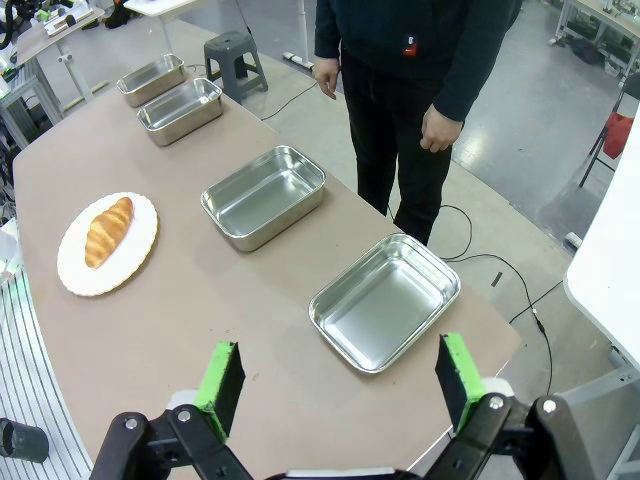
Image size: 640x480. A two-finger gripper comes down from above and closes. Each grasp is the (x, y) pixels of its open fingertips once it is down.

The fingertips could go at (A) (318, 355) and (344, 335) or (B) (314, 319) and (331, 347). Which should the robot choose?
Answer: A

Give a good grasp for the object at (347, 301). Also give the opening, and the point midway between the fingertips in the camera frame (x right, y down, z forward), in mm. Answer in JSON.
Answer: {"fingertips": [[414, 311], [446, 335]], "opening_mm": 54, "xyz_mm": [147, 102, 463]}

